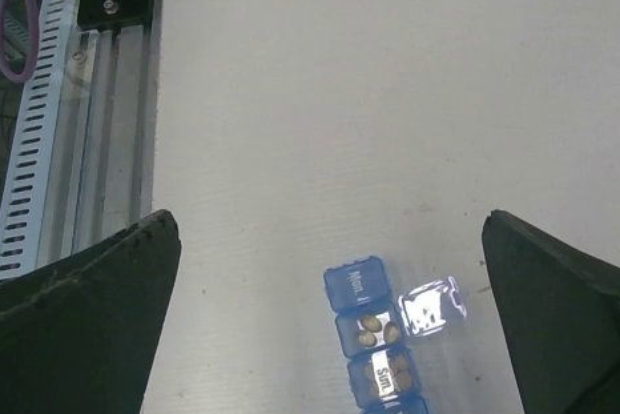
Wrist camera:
> Quick check: fingertips to the pill at (x=371, y=324), along the approach axis, how far?
(1) 16.0 cm
(2) 4.3 cm
(3) 2.2 cm
(4) 8.3 cm
(2) 4.3 cm
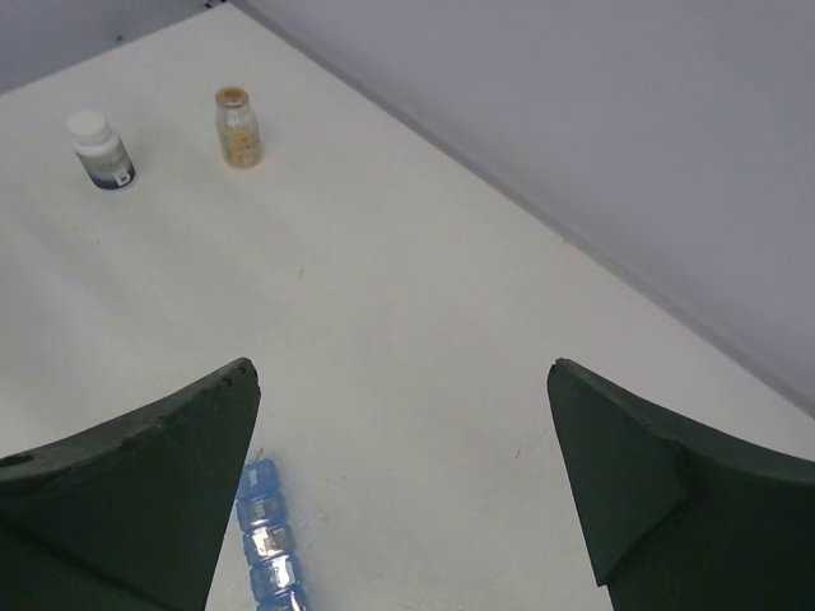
> Quick check: fingertips to the blue organiser strip, along the approach axis, how far?
(1) 6.8 cm
(2) 3.9 cm
(1) 6.8 cm
